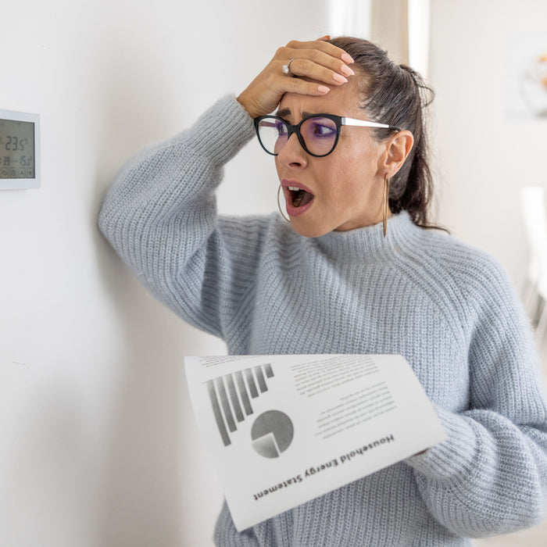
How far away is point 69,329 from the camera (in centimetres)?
74

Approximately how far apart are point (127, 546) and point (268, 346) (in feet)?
1.20

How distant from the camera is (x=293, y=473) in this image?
61 centimetres

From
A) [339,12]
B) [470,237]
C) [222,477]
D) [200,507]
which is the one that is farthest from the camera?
[470,237]

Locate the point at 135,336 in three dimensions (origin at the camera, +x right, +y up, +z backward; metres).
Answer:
(-0.21, -0.10, -0.92)

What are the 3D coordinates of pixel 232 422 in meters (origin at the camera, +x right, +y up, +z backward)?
(-0.04, -0.16, -0.63)

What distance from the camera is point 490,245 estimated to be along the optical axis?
3.94 meters

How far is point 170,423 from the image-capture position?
101 centimetres

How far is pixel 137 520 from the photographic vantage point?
0.93 metres

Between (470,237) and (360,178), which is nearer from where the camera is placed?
(360,178)

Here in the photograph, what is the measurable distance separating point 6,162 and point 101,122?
0.75 feet

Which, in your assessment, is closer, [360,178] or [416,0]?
[360,178]

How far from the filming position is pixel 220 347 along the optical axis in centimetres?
127

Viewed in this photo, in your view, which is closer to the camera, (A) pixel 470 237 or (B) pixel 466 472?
(B) pixel 466 472

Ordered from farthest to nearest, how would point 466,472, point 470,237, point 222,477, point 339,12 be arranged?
point 470,237
point 339,12
point 466,472
point 222,477

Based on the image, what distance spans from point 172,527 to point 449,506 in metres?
0.49

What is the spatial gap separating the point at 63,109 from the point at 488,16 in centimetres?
375

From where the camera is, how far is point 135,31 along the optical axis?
84cm

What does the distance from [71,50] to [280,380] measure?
453 millimetres

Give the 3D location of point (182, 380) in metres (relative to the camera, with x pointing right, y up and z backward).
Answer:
(-0.16, -0.19, -1.05)

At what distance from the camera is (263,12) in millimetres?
1259

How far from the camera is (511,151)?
388 cm

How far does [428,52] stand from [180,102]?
9.39ft
